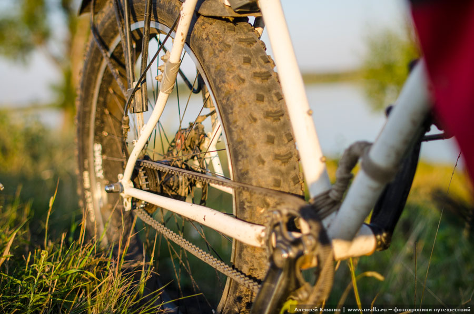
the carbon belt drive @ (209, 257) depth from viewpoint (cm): 99
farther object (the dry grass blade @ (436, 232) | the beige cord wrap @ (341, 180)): dry grass blade
